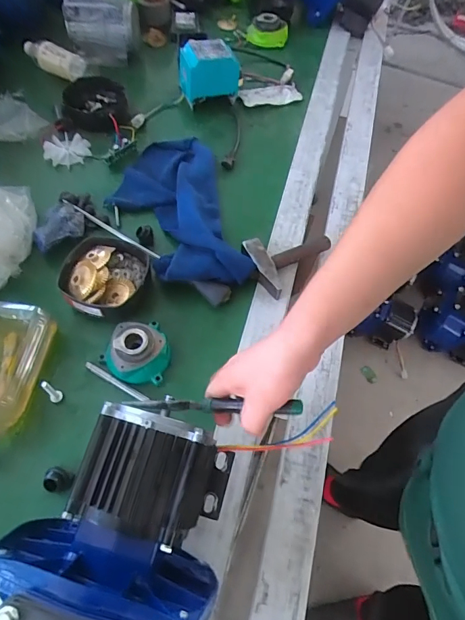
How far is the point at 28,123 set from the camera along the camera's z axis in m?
0.911

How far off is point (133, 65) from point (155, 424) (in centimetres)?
111.7

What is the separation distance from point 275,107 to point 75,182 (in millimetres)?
527

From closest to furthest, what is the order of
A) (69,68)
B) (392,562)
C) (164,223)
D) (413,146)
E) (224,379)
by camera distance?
1. (413,146)
2. (224,379)
3. (164,223)
4. (69,68)
5. (392,562)

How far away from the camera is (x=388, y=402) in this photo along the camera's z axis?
1402 millimetres

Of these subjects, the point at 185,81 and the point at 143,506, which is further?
the point at 185,81

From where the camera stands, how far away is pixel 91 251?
68.0 cm

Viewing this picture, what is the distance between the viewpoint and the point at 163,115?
0.982 metres

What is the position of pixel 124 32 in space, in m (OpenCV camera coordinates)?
(-0.288, -0.738, 1.060)

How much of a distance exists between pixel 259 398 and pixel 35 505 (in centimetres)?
34.8

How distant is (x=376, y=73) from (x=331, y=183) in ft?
2.194

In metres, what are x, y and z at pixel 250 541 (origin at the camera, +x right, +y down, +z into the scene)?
(0.054, 0.695, 1.195)

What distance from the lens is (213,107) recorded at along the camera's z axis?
97.9 centimetres

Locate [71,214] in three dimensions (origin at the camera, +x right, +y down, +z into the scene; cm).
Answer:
(-29.5, -17.6, 73.4)

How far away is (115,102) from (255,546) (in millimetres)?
1289

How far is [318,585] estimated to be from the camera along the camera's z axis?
1.118 meters

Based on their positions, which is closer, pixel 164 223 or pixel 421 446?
pixel 164 223

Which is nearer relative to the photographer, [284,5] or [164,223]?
[164,223]

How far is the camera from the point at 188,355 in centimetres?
64.7

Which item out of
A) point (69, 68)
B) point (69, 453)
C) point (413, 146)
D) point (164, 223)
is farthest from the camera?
point (69, 68)

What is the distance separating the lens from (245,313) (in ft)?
2.223

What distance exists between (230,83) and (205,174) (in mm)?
304

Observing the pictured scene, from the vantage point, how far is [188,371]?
63.6cm
